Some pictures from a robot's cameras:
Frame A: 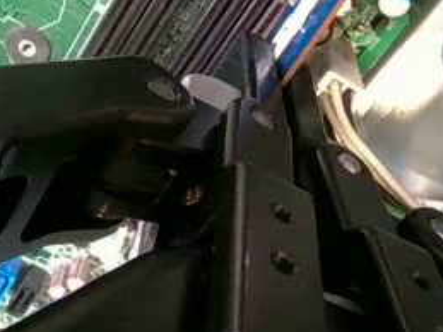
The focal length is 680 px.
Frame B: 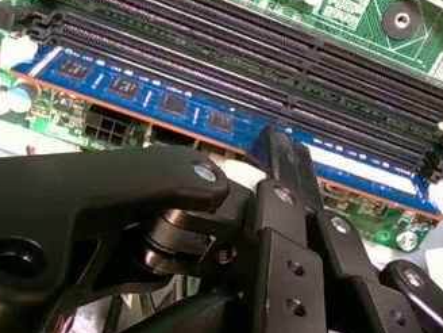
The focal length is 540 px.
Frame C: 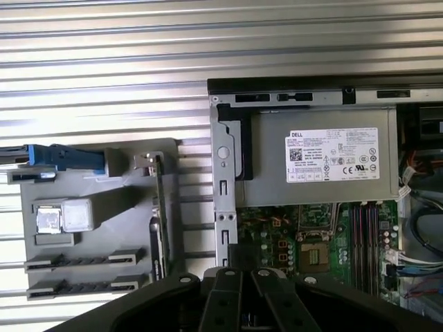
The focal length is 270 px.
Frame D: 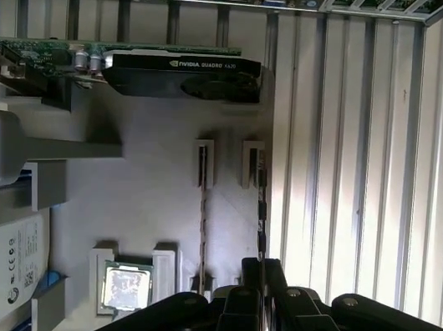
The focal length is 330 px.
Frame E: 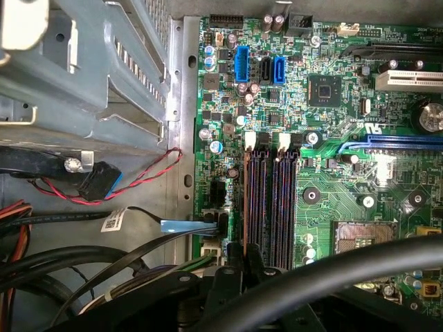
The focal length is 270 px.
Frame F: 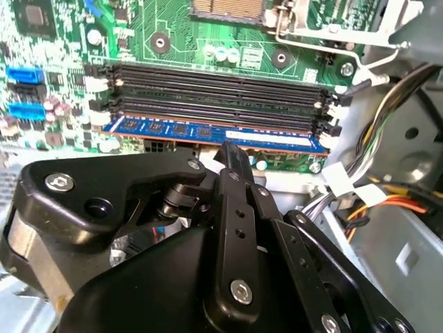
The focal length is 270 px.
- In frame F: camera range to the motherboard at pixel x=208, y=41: 16.5 cm
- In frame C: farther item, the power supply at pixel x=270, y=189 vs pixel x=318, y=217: pixel x=318, y=217
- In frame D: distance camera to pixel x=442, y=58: 25.6 cm
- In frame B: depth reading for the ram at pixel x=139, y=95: 16.1 cm
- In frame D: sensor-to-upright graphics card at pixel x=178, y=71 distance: 18.4 cm
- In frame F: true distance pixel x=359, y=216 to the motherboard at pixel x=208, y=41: 16.9 cm
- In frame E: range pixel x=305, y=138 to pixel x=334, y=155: 2.4 cm
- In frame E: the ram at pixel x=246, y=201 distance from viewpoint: 17.8 cm
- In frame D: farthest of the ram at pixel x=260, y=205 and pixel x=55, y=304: pixel x=55, y=304
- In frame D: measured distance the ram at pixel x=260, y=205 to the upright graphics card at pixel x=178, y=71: 9.4 cm
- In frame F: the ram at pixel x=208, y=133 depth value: 16.8 cm
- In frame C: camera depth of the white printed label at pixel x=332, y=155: 22.4 cm
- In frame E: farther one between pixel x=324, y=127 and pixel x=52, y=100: pixel x=324, y=127
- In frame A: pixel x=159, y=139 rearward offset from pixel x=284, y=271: 2.5 cm
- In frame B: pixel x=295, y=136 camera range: 17.8 cm
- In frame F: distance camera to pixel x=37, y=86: 17.0 cm
